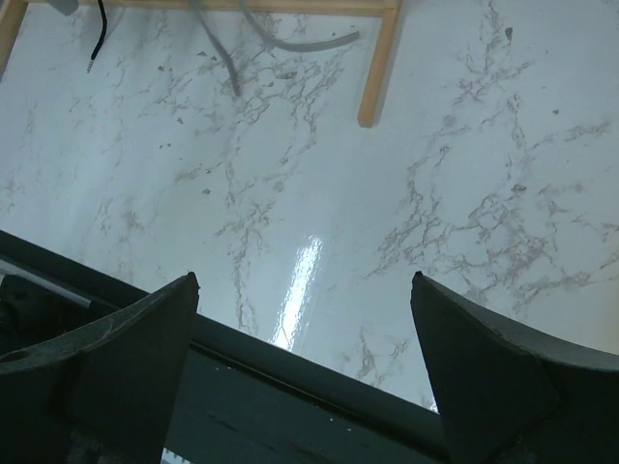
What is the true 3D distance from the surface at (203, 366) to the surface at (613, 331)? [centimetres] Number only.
40.5

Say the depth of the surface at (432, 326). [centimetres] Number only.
12.5

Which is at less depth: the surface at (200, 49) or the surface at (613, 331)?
surface at (613, 331)

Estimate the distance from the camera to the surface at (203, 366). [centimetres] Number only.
42.9

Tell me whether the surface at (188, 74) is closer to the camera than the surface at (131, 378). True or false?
false

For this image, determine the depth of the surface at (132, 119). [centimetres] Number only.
50.6

